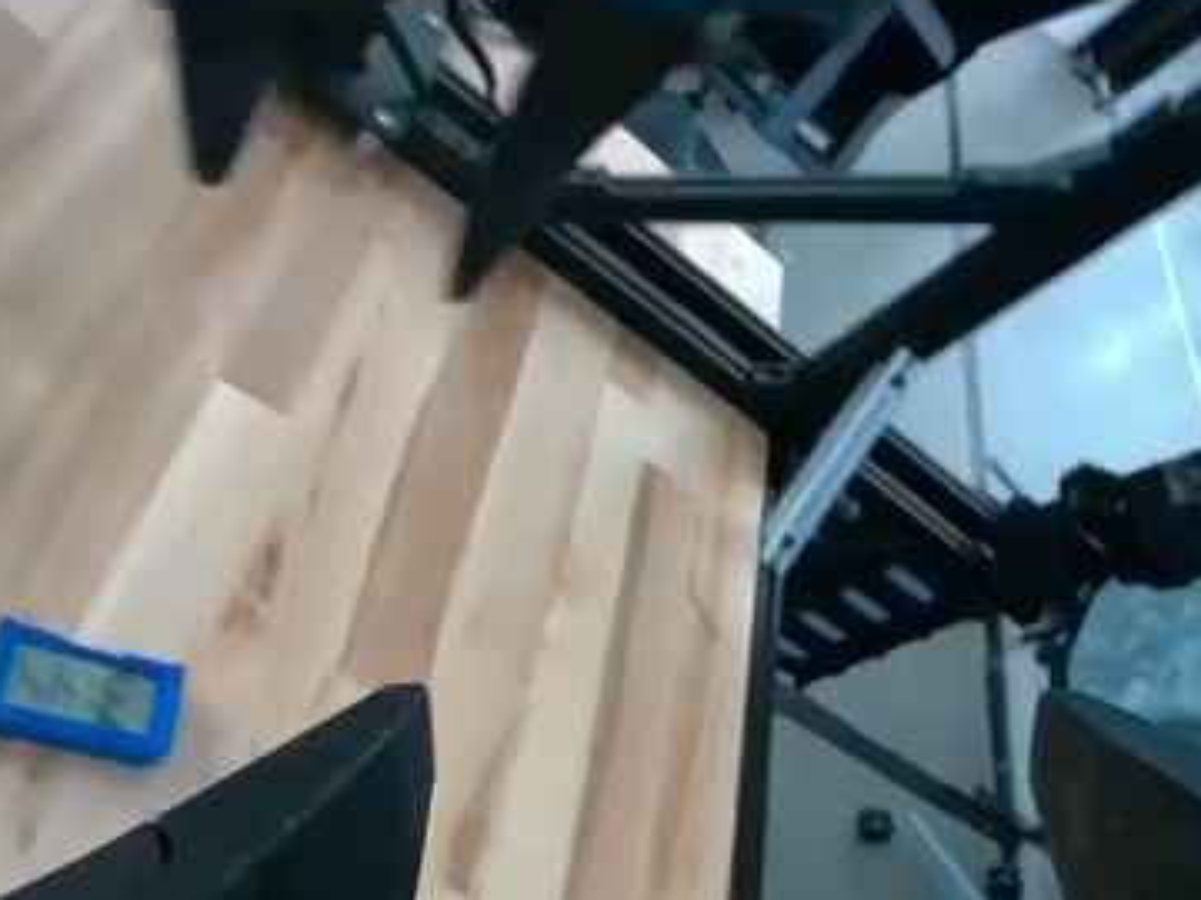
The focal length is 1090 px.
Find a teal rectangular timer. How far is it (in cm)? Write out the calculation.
Position in the image: (65, 695)
Edge pixels: (64, 748), (92, 648)
Apparent size = √((92 - 64)² + (748 - 648)²) = 104 px
True size ≈ 3.5 cm
Depth = focal length × true size / apparent size = 1090 × 3.5 / 104 = 36.7 cm
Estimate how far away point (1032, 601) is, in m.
0.818
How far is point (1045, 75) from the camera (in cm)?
399.4
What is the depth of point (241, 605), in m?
0.423
